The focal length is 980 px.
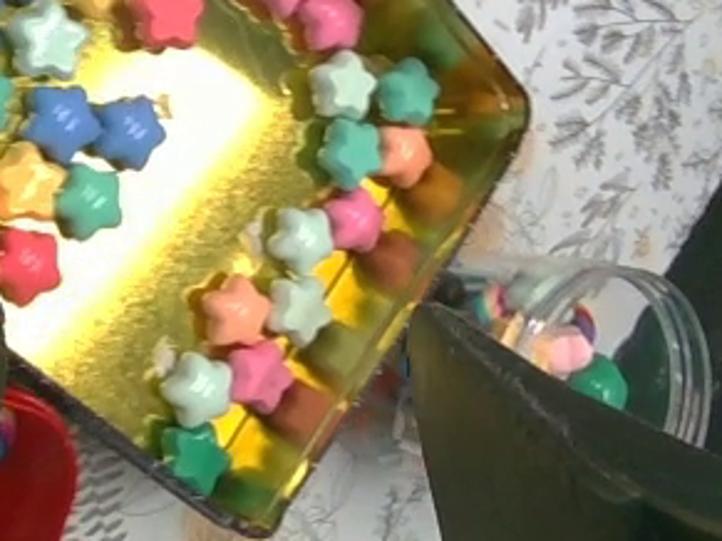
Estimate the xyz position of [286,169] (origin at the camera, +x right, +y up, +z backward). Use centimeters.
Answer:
(-2.6, 3.5, -33.4)

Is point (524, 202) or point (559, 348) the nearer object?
point (559, 348)

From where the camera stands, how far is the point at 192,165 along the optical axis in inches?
12.28

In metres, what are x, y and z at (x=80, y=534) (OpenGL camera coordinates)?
(-0.089, -0.084, -0.304)

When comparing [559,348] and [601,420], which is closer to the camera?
[601,420]

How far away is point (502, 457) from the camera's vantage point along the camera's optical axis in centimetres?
10.8

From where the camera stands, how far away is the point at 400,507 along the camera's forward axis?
38.7cm

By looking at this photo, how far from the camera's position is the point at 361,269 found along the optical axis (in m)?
0.346

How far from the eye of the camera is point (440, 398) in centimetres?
13.5

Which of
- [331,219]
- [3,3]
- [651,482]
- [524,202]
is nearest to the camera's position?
[651,482]

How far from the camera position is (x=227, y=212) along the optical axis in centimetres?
32.1

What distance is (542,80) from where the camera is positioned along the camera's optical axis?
0.417 m

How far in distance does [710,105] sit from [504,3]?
0.469 feet

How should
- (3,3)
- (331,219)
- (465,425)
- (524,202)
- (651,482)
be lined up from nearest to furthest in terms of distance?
(651,482)
(465,425)
(3,3)
(331,219)
(524,202)

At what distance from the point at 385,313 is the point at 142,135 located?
0.320 ft

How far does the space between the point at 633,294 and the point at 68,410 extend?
0.294 metres

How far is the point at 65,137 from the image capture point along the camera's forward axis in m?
0.272

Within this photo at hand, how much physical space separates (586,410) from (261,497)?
20.1cm

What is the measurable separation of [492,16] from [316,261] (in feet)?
0.450

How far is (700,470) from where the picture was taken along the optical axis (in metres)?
0.091

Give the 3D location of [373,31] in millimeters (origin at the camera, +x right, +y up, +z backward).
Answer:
(4, 85, -344)

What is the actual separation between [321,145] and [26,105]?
10.8cm

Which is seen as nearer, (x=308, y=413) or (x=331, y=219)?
(x=308, y=413)
